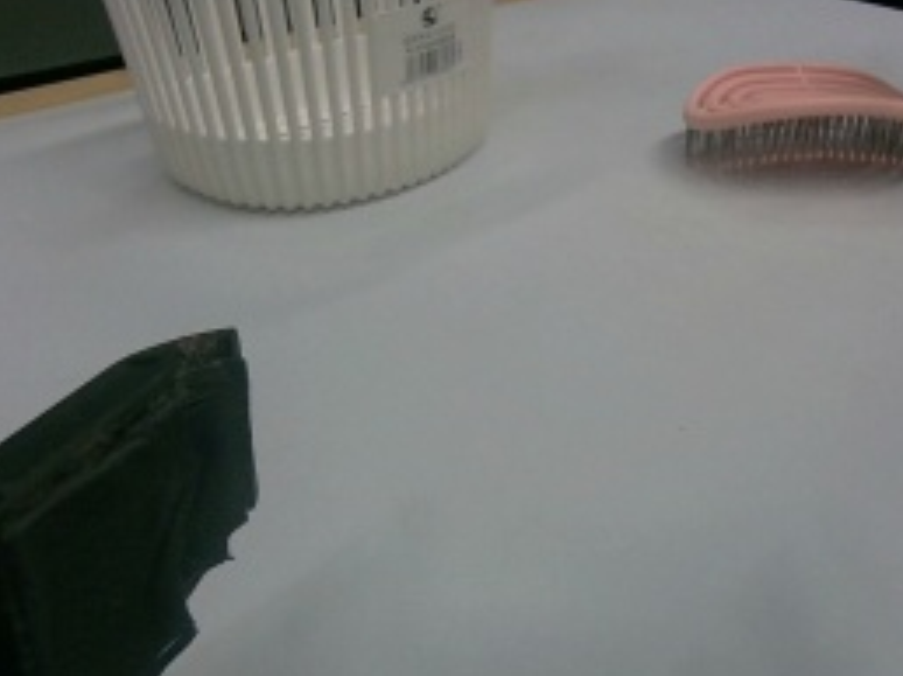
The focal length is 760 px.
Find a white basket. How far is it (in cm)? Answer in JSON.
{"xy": [302, 19], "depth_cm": 25.4}
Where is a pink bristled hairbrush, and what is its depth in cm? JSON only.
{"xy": [778, 113], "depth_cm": 33.5}
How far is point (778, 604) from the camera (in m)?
0.169
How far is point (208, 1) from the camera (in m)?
0.248
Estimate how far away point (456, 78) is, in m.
0.309
